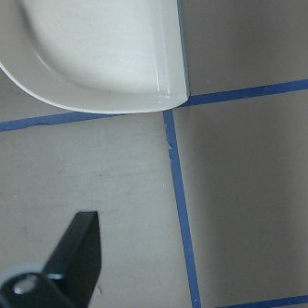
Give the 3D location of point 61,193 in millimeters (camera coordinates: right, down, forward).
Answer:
(-92, 39, 443)

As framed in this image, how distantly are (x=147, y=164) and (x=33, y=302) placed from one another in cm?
33.7

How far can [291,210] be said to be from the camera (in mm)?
429

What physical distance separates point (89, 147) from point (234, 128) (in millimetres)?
145

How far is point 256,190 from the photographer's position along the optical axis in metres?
0.428

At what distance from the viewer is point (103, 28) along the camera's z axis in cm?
41.2

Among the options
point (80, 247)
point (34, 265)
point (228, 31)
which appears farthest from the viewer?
point (34, 265)

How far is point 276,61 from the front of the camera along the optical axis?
0.403 metres

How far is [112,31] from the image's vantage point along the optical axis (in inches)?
16.20

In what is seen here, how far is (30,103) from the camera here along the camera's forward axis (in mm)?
429

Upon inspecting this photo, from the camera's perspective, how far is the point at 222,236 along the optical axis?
0.439 meters

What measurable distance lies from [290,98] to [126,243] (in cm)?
22.2

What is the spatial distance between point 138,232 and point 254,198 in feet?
0.402

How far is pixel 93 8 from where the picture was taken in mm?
409

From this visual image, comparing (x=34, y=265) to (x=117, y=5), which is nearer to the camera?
(x=117, y=5)

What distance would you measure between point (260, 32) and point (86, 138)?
0.658 ft

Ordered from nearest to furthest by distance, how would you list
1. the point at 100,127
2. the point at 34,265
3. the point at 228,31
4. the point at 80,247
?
the point at 80,247 → the point at 228,31 → the point at 100,127 → the point at 34,265

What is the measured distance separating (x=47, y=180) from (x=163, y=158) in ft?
0.388

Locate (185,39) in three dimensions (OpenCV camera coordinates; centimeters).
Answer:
(3.1, -11.1, 40.7)

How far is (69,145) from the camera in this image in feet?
1.424

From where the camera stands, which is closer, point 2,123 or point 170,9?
point 170,9

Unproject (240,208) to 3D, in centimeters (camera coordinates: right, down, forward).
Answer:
(8.8, 5.5, 43.2)

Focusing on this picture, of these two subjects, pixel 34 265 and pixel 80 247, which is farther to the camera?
pixel 34 265
